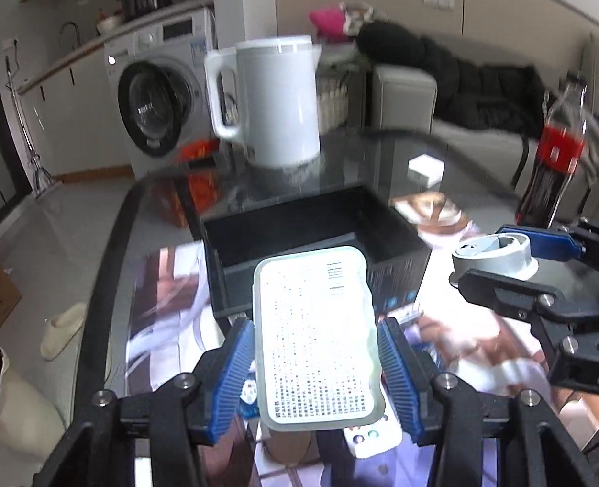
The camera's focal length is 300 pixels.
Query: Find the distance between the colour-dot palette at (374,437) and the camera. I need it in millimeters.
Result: The colour-dot palette at (374,437) lies at roughly 173 millimeters from the camera.
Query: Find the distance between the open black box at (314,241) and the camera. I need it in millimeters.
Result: The open black box at (314,241) lies at roughly 330 millimeters from the camera.
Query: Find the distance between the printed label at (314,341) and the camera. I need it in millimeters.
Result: The printed label at (314,341) lies at roughly 114 millimeters from the camera.
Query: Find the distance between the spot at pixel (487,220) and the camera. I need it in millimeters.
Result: The spot at pixel (487,220) lies at roughly 362 millimeters from the camera.
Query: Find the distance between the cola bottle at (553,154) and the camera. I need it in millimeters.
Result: The cola bottle at (553,154) lies at roughly 244 millimeters from the camera.
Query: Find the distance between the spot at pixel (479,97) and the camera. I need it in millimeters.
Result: The spot at pixel (479,97) lies at roughly 865 millimeters from the camera.
